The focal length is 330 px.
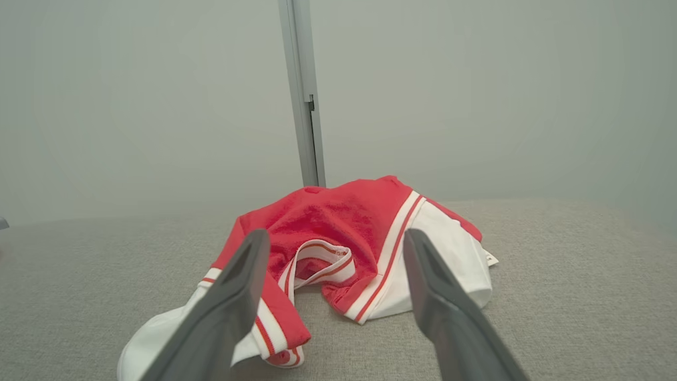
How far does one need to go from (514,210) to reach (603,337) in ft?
0.767

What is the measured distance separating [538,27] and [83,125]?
104.0 cm

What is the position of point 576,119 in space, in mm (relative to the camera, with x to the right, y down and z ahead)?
(486, -144, 684)

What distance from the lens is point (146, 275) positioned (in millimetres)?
333

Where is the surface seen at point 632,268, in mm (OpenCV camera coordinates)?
(280, 74, 309)

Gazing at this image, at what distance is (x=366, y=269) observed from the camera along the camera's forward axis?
0.288 m

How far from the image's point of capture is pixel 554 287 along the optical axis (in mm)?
286

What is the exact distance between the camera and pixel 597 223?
0.402m

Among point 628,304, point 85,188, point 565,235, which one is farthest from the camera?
point 85,188

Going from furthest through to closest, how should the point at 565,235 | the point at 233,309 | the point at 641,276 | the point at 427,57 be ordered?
the point at 427,57
the point at 565,235
the point at 641,276
the point at 233,309

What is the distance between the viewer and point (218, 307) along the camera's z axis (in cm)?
7.3

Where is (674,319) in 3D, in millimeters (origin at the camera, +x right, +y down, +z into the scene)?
(262, 100, 246)

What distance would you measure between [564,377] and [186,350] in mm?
244

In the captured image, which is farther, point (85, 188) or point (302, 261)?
point (85, 188)

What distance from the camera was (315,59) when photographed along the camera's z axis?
704mm

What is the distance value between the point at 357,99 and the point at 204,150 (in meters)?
0.392

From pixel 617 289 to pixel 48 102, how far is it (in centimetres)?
113.2

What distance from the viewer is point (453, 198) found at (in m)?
0.770

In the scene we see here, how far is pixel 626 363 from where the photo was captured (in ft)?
0.698

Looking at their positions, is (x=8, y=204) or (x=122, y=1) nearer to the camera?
(x=122, y=1)

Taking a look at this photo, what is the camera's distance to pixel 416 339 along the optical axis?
23.7 centimetres

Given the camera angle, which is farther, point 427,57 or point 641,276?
point 427,57

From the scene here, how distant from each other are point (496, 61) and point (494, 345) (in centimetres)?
72.1
